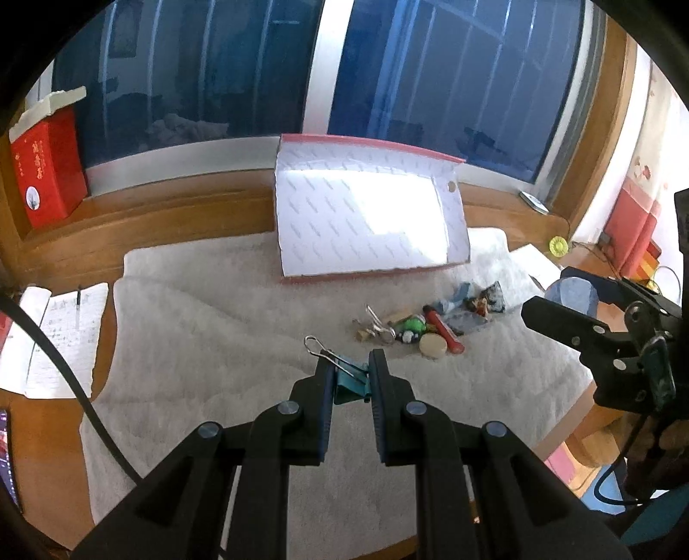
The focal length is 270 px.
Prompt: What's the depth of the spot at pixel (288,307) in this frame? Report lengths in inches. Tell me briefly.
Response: The depth is 11.8in.

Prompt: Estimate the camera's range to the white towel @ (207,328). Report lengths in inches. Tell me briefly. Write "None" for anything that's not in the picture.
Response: Approximately 10.0in.

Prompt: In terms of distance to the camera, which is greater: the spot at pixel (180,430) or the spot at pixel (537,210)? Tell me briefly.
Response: The spot at pixel (537,210), I'd say.

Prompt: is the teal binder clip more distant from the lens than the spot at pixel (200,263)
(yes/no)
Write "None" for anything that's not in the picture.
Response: No

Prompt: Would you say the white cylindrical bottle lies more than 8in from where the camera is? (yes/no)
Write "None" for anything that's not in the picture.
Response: None

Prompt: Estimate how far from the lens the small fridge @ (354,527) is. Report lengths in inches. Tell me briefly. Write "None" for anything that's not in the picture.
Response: None

